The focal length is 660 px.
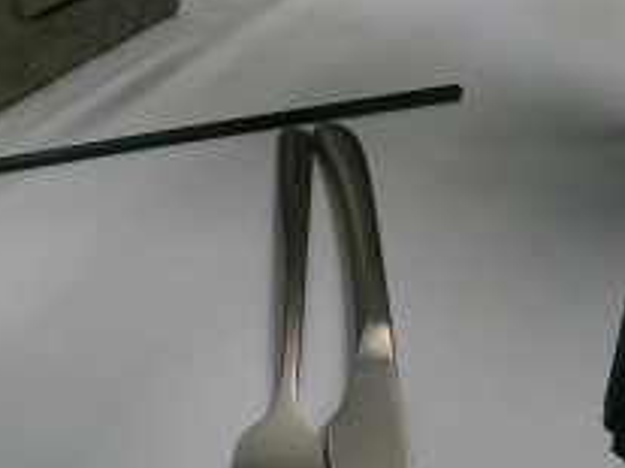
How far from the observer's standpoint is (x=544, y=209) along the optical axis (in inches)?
10.62

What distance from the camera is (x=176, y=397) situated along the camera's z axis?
6.58 inches

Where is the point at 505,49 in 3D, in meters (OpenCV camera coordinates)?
(0.103, -0.100, 0.376)

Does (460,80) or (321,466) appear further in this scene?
(460,80)

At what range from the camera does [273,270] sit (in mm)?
210

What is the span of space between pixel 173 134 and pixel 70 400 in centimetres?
12.0

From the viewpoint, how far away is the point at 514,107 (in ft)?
1.079

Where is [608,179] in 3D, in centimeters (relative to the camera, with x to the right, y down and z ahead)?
(12.5, -2.3, 29.9)

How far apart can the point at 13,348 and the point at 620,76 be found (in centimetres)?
34.7

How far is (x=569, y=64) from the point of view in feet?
1.244

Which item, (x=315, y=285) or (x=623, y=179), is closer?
(x=315, y=285)

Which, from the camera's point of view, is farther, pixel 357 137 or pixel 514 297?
pixel 357 137

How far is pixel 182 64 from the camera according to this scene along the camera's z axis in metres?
0.291

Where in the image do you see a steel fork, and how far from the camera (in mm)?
(276, 451), 161 mm

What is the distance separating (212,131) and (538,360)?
0.464 feet

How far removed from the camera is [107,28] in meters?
0.273

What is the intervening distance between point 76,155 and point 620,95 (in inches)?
11.10

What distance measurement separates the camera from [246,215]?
0.226 metres
